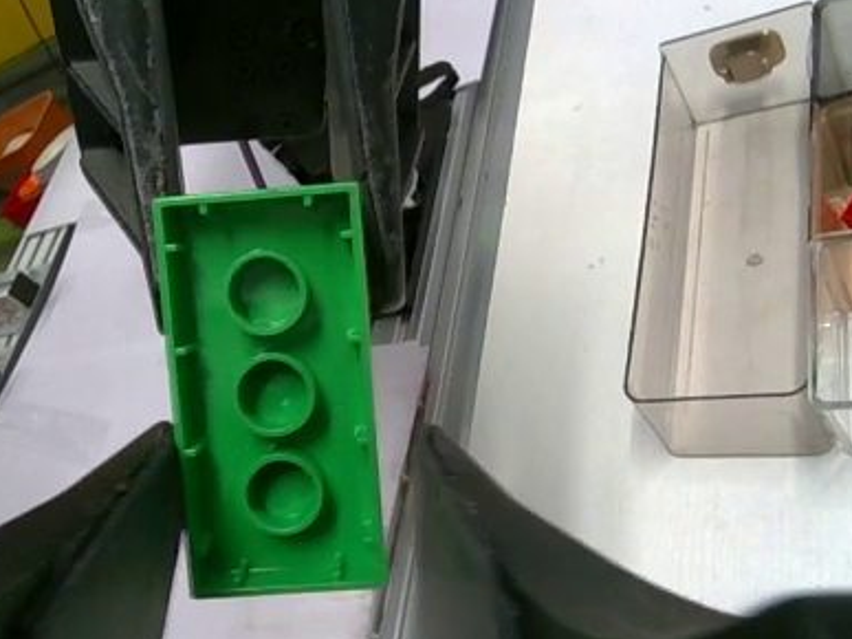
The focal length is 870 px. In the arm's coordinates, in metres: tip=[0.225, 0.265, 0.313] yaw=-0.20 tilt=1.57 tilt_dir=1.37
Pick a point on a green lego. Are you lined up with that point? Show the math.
Green lego: pixel (271, 393)
Where the gripper would land if lowered vertically: (301, 444)
Error right in the image ≈ 0.004 m
Error up in the image ≈ 0.001 m
Image right, in the arm's axes = (cos(yaw), sin(yaw)) = (cos(-0.20), sin(-0.20)) = (0.980, -0.199)
Image up, in the arm's axes = (-sin(yaw), cos(yaw)) = (0.199, 0.980)
Move = error right * image right + error up * image up = 0.004 * (0.980, -0.199) + 0.001 * (0.199, 0.980) = (0.004, 0.000) m
Goal = tip + move = (0.225, 0.265) + (0.004, 0.000) = (0.229, 0.265) m
Distance to move = sqrt(0.004^2 + 0.000^2) = 0.004 m
Lined up (within 0.02 m)? 0.004 < 0.02, so yes
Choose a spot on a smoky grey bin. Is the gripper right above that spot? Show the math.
Smoky grey bin: pixel (725, 228)
Where the gripper would land if lowered vertically: (301, 444)
Error right in the image ≈ 0.077 m
Error up in the image ≈ 0.273 m
Image right, in the arm's axes = (cos(yaw), sin(yaw)) = (cos(-0.20), sin(-0.20)) = (0.980, -0.199)
Image up, in the arm's axes = (-sin(yaw), cos(yaw)) = (0.199, 0.980)
Move = error right * image right + error up * image up = 0.077 * (0.980, -0.199) + 0.273 * (0.199, 0.980) = (0.130, 0.252) m
Goal = tip + move = (0.225, 0.265) + (0.130, 0.252) = (0.355, 0.517) m
Distance to move = sqrt(0.130^2 + 0.252^2) = 0.284 m
Lined up (within 0.02 m)? 0.284 >= 0.02, so no
